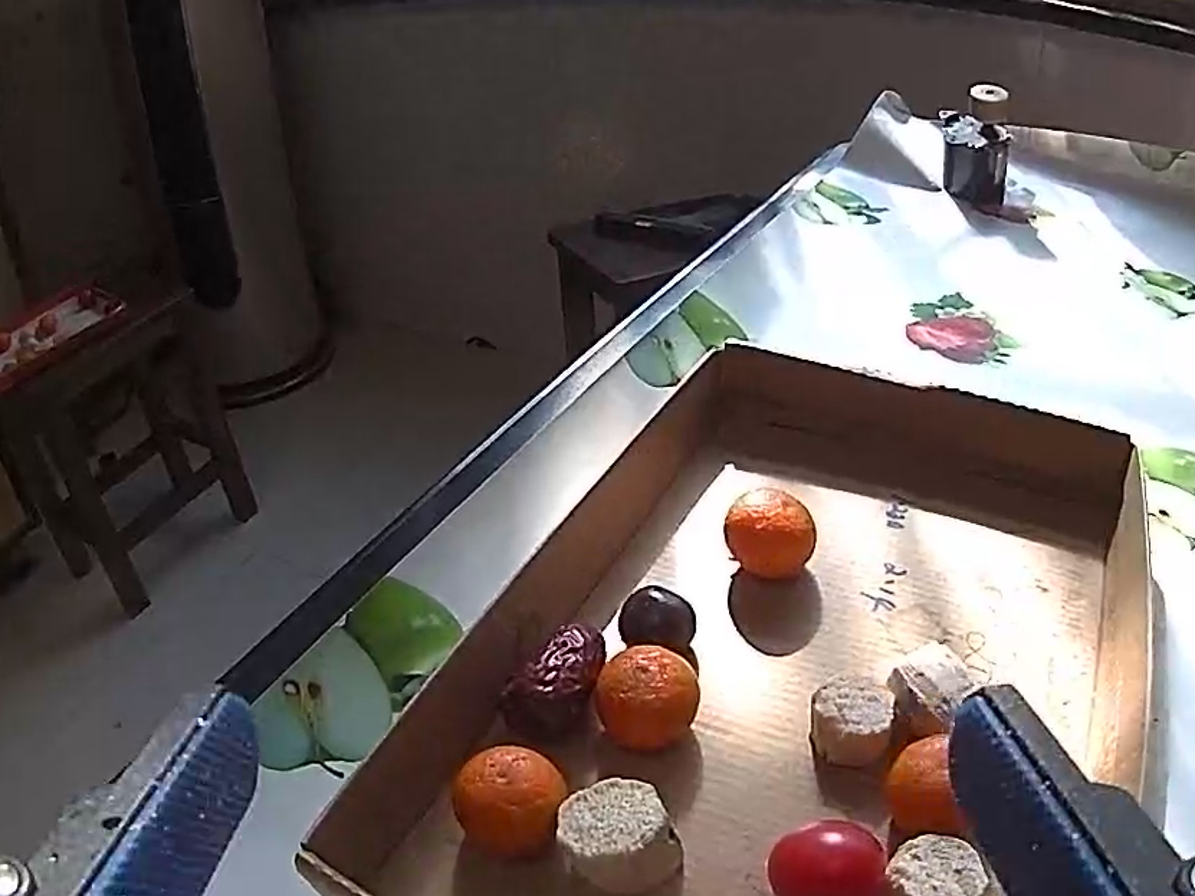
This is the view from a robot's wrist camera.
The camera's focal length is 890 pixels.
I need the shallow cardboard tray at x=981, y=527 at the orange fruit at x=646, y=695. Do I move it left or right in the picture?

left

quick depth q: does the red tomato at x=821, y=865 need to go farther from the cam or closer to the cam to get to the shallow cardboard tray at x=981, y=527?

farther

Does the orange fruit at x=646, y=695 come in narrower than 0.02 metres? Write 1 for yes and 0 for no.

0

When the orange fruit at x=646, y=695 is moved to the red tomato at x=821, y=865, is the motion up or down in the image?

down

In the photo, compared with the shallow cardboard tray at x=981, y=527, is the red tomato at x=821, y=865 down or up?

down

